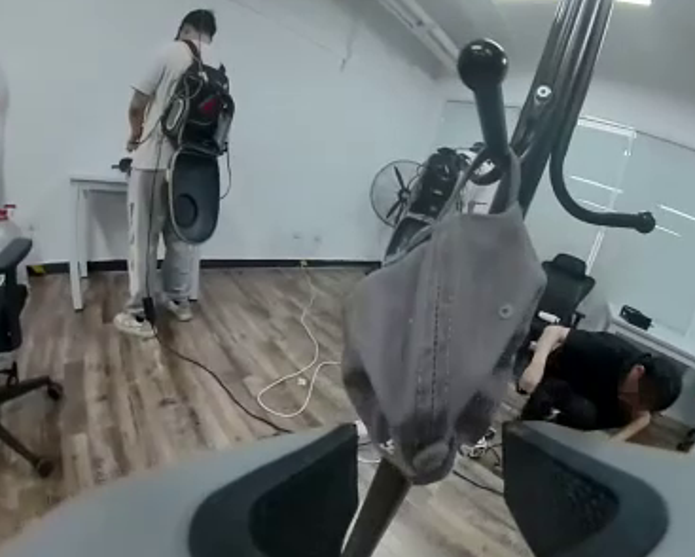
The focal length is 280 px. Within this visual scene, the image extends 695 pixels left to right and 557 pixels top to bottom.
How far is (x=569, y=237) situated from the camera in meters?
2.166

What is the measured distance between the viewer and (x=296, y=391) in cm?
140.8

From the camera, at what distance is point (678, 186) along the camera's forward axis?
138.0cm

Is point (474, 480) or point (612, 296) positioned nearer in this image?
point (474, 480)

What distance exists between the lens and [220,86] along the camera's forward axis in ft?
4.518

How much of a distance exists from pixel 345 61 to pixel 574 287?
3074 millimetres

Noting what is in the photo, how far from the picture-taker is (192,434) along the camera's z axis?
1043mm

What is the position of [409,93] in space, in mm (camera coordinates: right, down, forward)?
(640, -2245, 3066)

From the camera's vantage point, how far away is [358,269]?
3.555m

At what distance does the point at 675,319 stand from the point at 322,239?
3657mm

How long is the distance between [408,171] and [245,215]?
73.87 inches

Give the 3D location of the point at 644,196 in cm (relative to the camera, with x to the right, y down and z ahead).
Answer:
(262.1, -81.3, 163.2)

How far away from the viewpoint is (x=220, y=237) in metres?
2.576

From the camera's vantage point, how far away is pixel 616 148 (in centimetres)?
178.7

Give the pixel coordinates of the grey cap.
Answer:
(442, 326)

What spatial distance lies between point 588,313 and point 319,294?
2.555 metres

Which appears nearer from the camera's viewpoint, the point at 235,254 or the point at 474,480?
the point at 474,480

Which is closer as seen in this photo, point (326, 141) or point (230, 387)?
point (230, 387)
